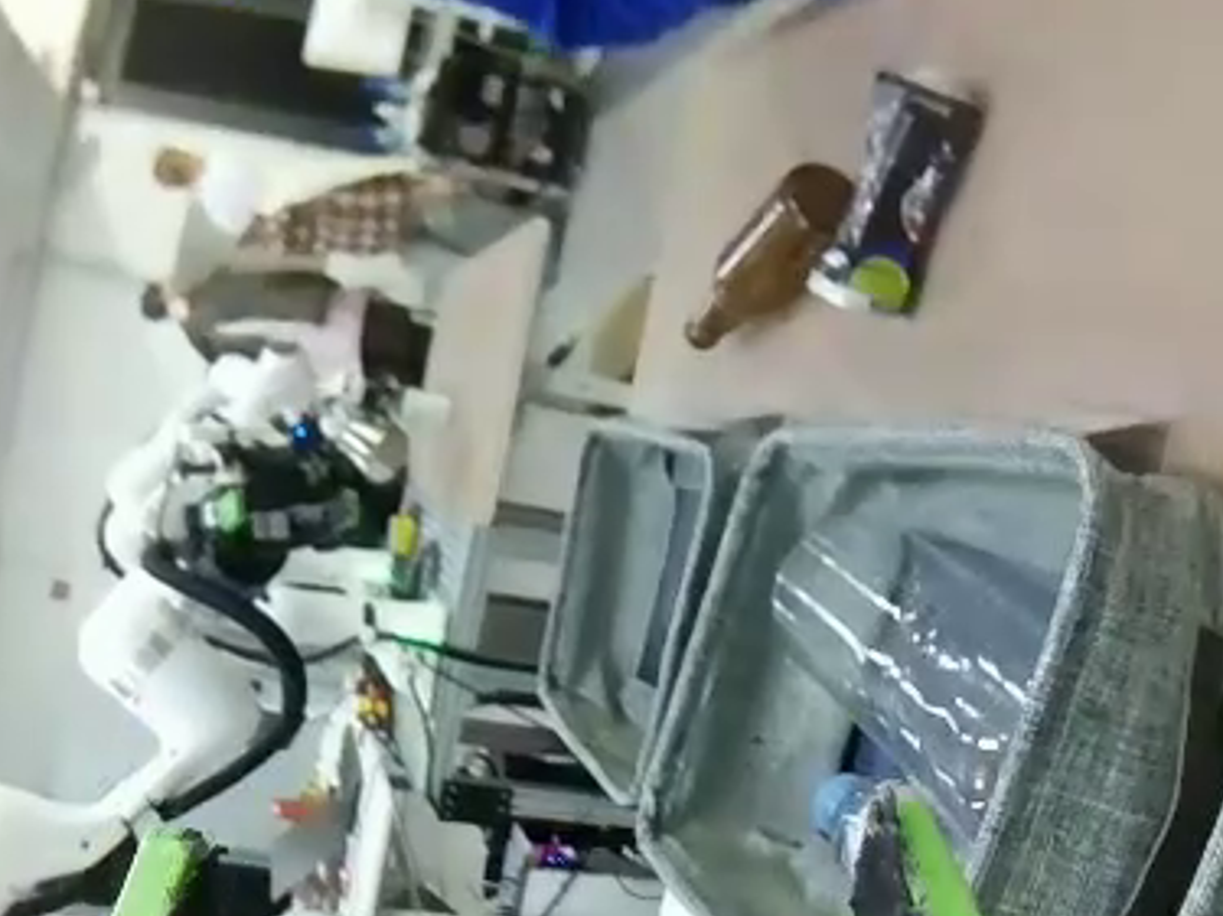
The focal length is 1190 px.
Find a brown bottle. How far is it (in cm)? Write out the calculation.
Position in the image: (758, 278)
Opposite edges: (739, 236), (805, 290)
Apparent size = √((805 - 739)² + (290 - 236)²) = 85 px
True size ≈ 5.5 cm
Depth = focal length × true size / apparent size = 1190 × 5.5 / 85 = 77.0 cm
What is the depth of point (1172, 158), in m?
0.41
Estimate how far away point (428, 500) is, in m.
2.52
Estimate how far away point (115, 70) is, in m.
5.21
